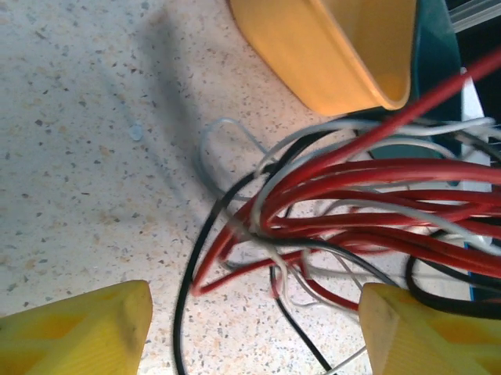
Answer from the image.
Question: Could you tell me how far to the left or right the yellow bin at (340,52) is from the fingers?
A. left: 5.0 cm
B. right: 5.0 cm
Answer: B

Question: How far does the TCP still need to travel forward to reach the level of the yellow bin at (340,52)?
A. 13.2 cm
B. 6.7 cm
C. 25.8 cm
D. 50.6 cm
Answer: A

